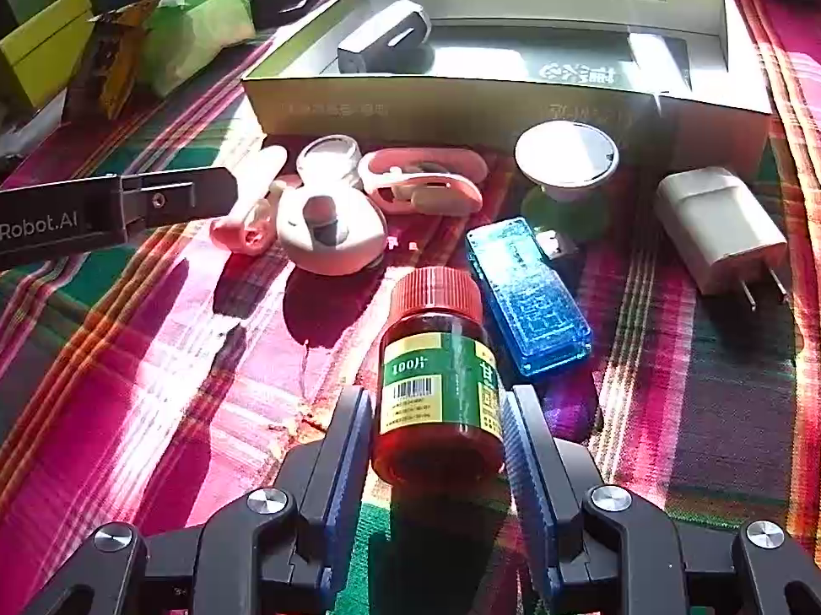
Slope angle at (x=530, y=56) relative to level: 1 degree
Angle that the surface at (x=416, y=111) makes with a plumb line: 0 degrees
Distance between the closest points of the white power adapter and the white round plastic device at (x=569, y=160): 0.6 inches
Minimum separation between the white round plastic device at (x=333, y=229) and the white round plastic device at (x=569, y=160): 2.0 inches
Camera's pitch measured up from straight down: 39 degrees
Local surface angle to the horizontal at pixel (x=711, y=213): 5 degrees
